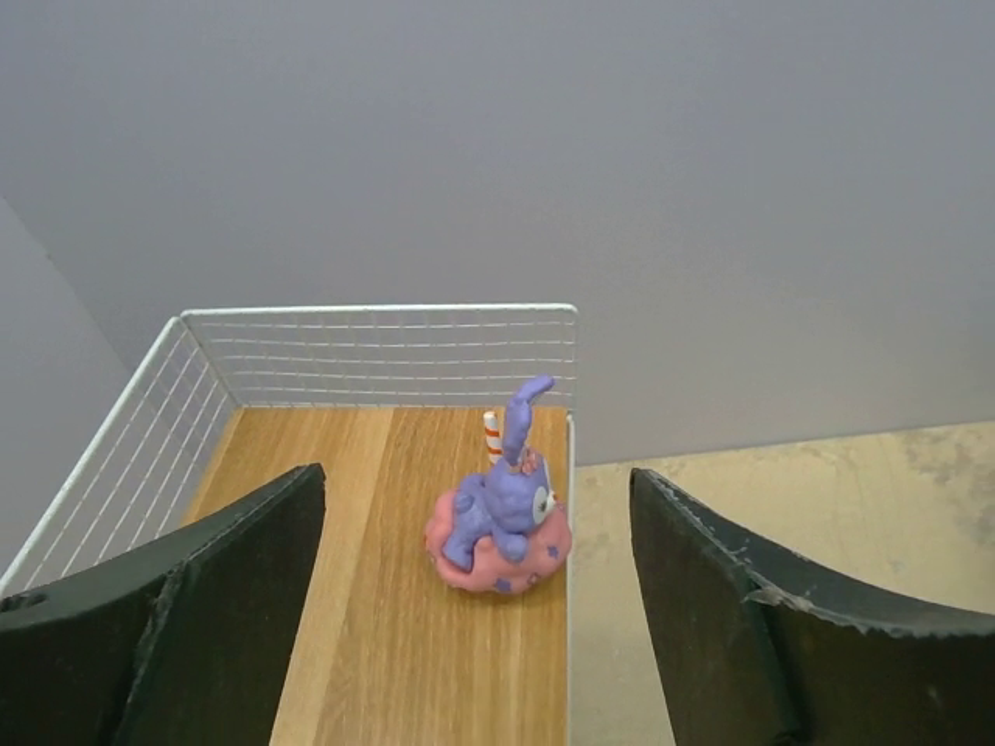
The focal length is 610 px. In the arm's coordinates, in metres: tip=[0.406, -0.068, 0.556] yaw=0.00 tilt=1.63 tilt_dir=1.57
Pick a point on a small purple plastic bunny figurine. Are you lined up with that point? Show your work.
Small purple plastic bunny figurine: at (502, 504)
Going straight down, the gripper lands at: (504, 666)
Offset right in the picture ~ 0.003 m
Offset up in the picture ~ 0.043 m
Picture right, in the arm's axes = (cos(yaw), sin(yaw)) = (cos(0.00), sin(0.00)) = (1.000, 0.000)
Picture up, in the arm's axes = (-sin(yaw), cos(yaw)) = (0.000, 1.000)
Move = offset right * picture right + offset up * picture up = 0.003 * (1.000, 0.000) + 0.043 * (0.000, 1.000) = (0.003, 0.043) m
New position = tip + move = (0.406, -0.068) + (0.003, 0.043) = (0.409, -0.025) m
Distance to move = sqrt(0.003**2 + 0.043**2) = 0.043 m
Lined up (within 0.02 m)? 0.043 >= 0.02, so no
